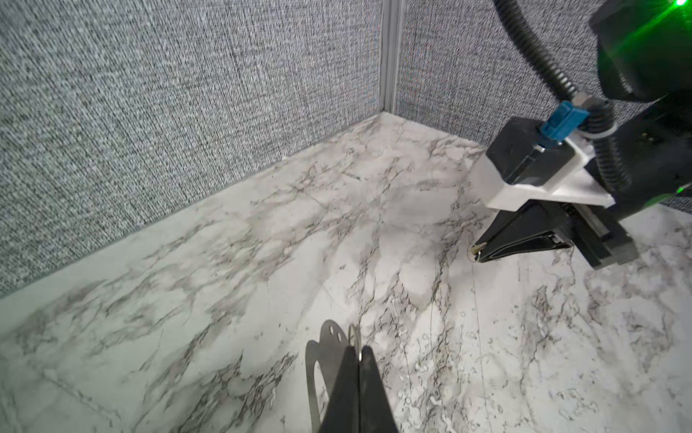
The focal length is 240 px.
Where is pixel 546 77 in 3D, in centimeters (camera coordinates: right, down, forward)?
(11.0, -7.9, 14.0)

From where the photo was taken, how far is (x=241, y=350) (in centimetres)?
25.3

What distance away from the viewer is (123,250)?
34.8 centimetres

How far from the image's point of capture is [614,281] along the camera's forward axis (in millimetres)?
307

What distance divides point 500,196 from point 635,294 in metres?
0.302

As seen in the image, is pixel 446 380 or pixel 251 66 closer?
pixel 446 380

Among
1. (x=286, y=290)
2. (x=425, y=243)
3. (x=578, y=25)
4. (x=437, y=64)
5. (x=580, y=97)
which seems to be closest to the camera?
(x=580, y=97)

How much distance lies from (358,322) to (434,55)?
623mm

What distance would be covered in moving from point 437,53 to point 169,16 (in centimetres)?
54.1

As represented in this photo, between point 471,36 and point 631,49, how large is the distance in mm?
483

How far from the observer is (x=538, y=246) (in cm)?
22.8

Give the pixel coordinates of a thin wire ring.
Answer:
[353, 336]

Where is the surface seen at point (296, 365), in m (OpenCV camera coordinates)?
(-0.061, 0.134, 0.243)

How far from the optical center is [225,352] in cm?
25.1

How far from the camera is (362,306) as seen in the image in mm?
285

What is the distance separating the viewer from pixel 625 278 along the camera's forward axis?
1.017 ft

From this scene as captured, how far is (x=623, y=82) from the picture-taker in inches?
6.63

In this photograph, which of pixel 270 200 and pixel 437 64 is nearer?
pixel 270 200
